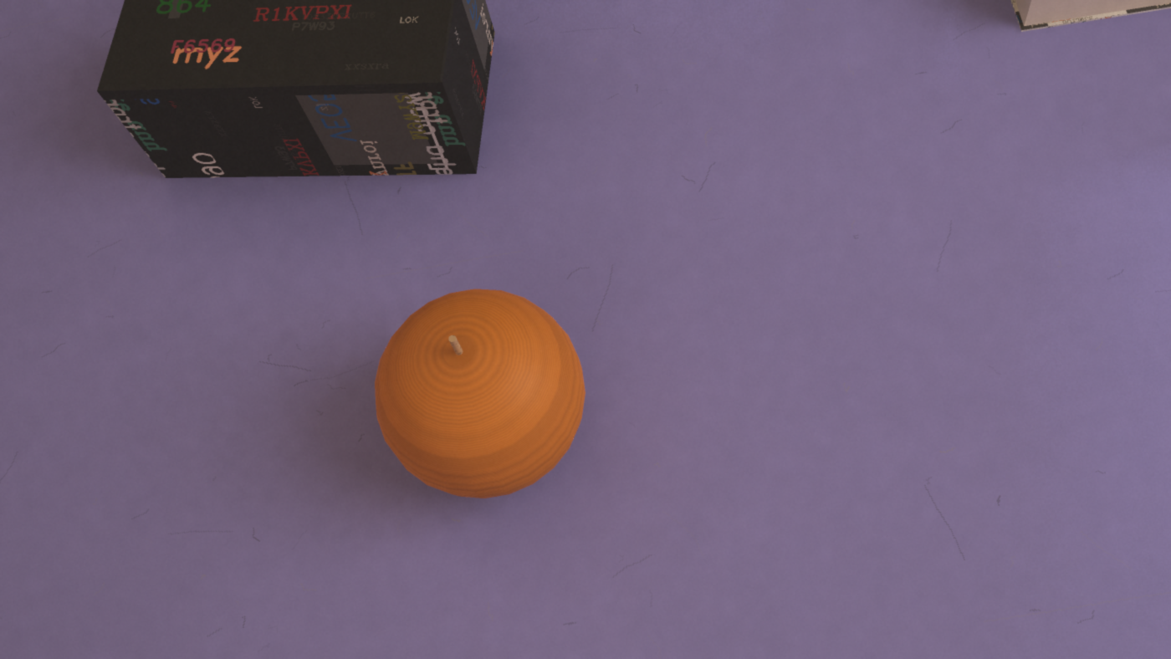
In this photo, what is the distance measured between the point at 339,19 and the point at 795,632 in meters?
0.293

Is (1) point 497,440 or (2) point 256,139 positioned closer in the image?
(1) point 497,440

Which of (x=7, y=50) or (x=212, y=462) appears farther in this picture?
(x=7, y=50)

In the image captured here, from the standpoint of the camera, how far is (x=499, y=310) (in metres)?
0.415

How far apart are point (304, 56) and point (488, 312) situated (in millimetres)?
143

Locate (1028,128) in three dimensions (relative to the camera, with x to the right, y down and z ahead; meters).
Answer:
(0.182, -0.082, 0.495)

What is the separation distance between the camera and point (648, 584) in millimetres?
432

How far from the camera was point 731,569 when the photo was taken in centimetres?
43.0

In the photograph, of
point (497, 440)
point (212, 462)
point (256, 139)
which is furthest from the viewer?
point (256, 139)

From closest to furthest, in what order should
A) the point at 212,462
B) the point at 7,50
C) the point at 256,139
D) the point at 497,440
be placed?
the point at 497,440, the point at 212,462, the point at 256,139, the point at 7,50

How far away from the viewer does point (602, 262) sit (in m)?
0.493

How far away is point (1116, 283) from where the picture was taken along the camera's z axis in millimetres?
460

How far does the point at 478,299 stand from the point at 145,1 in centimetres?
21.0

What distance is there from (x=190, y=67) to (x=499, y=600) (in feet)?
0.799

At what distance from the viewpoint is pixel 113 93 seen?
1.591ft

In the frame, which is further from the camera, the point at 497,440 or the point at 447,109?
the point at 447,109

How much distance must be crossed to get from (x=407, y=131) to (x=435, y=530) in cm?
16.3

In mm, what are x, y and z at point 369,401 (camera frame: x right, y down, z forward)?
(-86, 28, 479)

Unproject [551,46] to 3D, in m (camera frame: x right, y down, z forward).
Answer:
(-0.015, -0.128, 0.546)

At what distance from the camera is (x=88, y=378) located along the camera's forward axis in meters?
0.500

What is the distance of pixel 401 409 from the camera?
0.408m

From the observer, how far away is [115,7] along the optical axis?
59.2 cm

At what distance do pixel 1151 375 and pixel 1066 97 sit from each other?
0.127 metres
